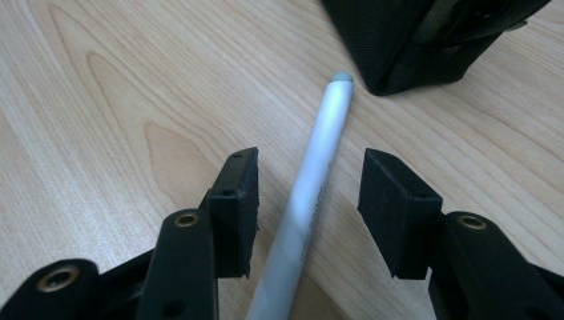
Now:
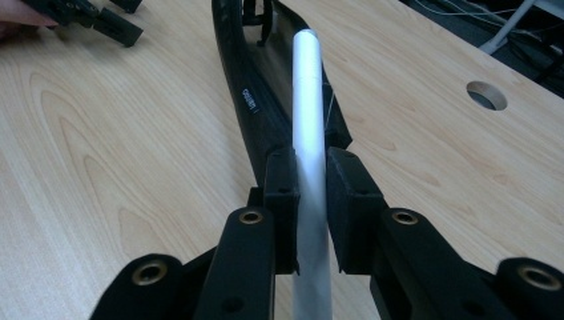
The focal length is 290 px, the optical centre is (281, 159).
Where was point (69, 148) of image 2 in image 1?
[65, 44]
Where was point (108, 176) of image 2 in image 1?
[125, 79]
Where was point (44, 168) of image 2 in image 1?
[30, 72]
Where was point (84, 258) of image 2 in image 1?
[96, 198]
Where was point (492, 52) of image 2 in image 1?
out of view
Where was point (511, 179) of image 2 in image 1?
out of view
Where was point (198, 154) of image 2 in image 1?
[258, 41]
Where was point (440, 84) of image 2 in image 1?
out of view
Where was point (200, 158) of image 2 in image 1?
[261, 47]
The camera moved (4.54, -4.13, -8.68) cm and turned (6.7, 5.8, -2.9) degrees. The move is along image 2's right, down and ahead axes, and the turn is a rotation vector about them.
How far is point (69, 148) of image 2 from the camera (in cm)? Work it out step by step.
Same point in image 1: (65, 44)
Lens distortion: small
With the camera's turn undone = (65, 44) rotated by (-6.7, -5.8, 2.9) degrees = (32, 62)
Disparity in y = 62 − 148 = -86 px
Pixels from centre = 62 − 159 = -97 px
Depth = (focal length × move down − pixels from centre × move ahead) ÷ disparity = (290 × (-4.13) − (-97) × (-8.68)) ÷ (-86) = (-1197.7 − 841.96) ÷ (-86) = -2039.66 ÷ (-86) = 23.7 cm
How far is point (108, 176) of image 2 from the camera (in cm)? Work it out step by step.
Same point in image 1: (125, 79)
Lens distortion: small
With the camera's turn undone = (125, 79) rotated by (-6.7, -5.8, 2.9) degrees = (94, 102)
Disparity in y = 102 − 176 = -74 px
Pixels from centre = 102 − 159 = -57 px
Depth = (focal length × move down − pixels from centre × move ahead) ÷ disparity = (290 × (-4.13) − (-57) × (-8.68)) ÷ (-74) = (-1197.7 − 494.76) ÷ (-74) = -1692.46 ÷ (-74) = 22.9 cm
